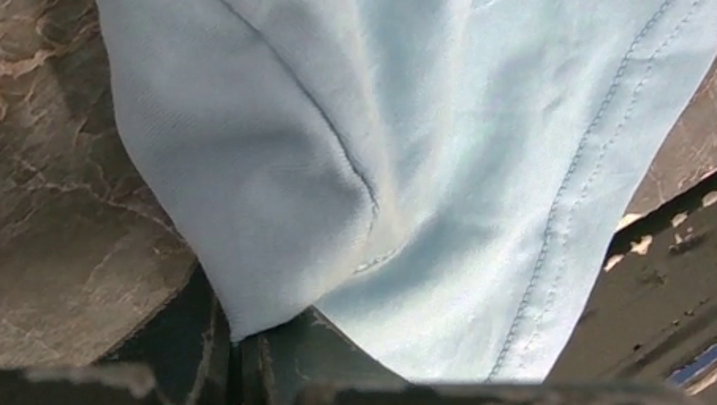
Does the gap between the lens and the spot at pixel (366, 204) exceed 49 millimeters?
yes
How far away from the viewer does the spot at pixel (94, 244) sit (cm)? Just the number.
13.6
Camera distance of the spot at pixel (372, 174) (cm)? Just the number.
11.4
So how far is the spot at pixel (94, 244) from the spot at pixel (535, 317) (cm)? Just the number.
12.4
